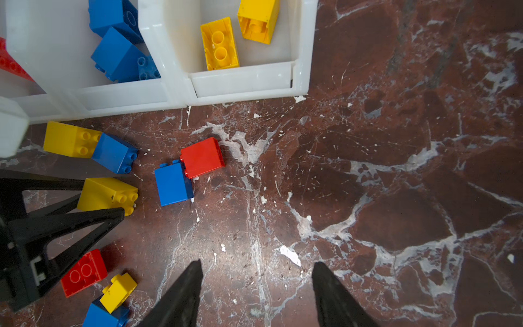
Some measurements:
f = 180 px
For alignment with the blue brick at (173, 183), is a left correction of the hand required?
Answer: Yep
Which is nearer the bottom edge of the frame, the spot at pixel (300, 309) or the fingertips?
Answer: The spot at pixel (300, 309) is nearer the bottom of the frame than the fingertips.
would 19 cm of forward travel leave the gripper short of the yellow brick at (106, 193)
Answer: Nope
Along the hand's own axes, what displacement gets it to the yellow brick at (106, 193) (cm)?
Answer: The gripper should go 15.3 cm left, 2.5 cm down and 9.9 cm forward.
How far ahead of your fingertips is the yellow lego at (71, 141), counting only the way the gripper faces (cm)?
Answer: About 12.9 cm, forward only.
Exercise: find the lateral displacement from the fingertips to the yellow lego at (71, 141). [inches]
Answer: About 7.7 in left, I think.
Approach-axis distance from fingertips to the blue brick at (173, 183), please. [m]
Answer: 0.108 m ahead.
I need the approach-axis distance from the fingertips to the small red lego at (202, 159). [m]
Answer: It's 0.116 m.
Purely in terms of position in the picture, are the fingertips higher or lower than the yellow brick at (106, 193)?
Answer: The fingertips are lower in the picture.
